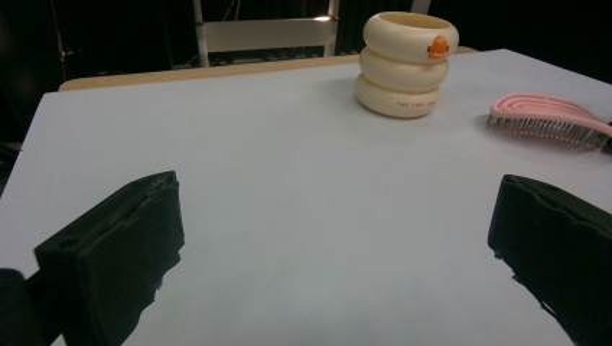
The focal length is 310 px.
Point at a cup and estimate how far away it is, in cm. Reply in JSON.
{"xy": [410, 39], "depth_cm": 31.4}
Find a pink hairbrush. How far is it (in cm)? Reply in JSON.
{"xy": [539, 116], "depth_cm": 33.4}
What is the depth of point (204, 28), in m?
1.557
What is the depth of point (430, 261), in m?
0.209
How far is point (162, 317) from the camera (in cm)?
16.8
